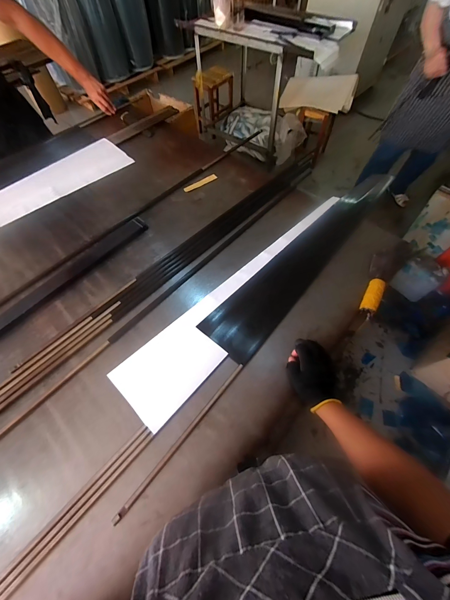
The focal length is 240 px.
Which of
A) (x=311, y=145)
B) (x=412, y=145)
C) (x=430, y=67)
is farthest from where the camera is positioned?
(x=311, y=145)

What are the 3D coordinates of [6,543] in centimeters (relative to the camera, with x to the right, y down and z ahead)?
(-41.9, 46.6, 46.0)

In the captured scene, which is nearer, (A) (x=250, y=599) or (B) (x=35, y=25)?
(A) (x=250, y=599)

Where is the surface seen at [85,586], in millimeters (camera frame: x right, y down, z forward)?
(-251, 518, 434)

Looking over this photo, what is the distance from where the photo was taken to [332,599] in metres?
0.169

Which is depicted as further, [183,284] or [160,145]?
[160,145]

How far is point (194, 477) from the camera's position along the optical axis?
18.89 inches

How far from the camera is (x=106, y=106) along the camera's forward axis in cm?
113.0

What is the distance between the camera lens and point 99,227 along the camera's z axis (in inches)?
33.27

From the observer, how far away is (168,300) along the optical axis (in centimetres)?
67.9

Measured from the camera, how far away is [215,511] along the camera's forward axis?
0.860 ft

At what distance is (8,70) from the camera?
4.603 feet

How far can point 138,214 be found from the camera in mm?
853

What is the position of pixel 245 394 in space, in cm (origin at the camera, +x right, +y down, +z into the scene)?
(4.6, 21.8, 55.2)

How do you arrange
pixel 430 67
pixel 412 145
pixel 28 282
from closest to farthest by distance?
pixel 28 282
pixel 430 67
pixel 412 145

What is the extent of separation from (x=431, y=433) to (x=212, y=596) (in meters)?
1.320

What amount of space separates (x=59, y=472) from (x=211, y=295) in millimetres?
522

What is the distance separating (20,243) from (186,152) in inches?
27.39

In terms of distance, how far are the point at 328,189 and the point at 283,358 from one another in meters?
1.768

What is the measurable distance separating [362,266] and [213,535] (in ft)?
2.267

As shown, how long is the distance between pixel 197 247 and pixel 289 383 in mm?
476

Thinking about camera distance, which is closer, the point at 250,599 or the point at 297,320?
the point at 250,599

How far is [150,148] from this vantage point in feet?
3.303
